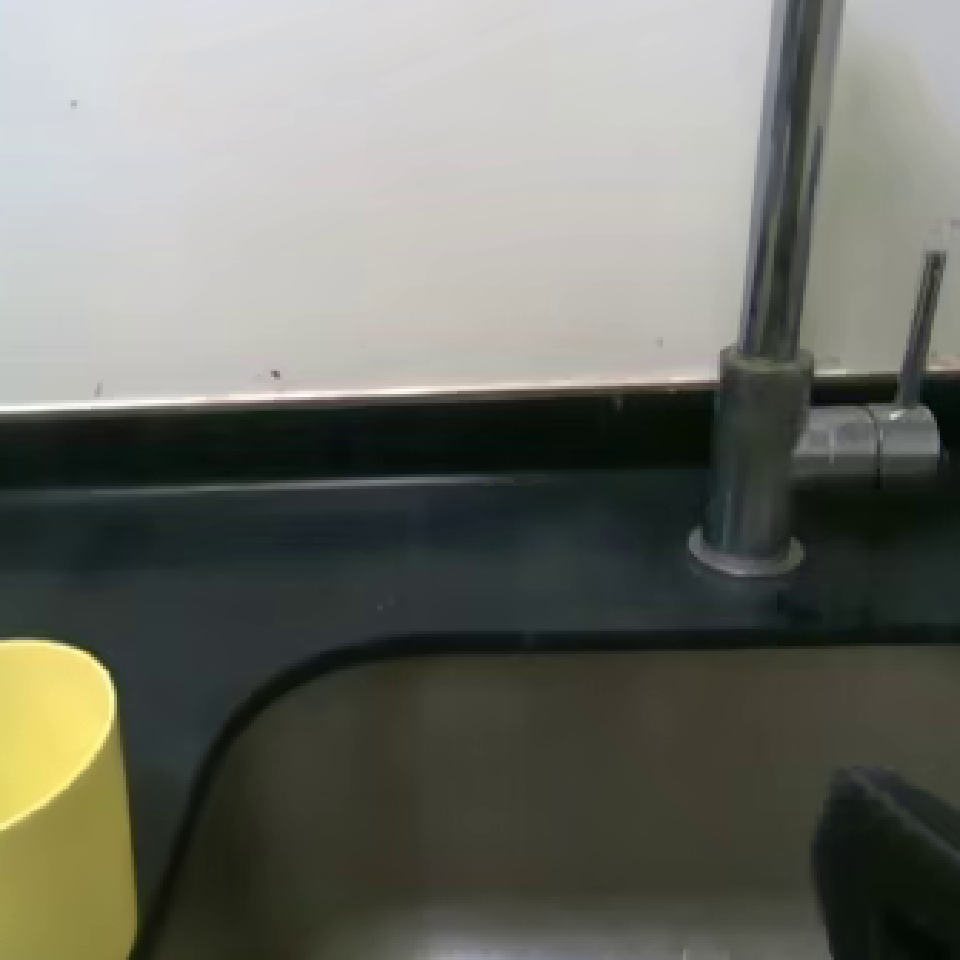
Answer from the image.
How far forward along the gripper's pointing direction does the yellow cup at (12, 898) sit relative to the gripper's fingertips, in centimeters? Roughly 6.6 cm.
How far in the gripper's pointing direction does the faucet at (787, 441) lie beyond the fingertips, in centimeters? Roughly 28.8 cm.
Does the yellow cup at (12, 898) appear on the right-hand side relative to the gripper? Nope.
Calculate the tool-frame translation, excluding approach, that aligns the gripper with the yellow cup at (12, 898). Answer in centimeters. Left 7.9 cm and down 10.7 cm.
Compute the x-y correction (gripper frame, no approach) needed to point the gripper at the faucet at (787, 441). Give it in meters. Right 0.176 m and down 0.103 m.
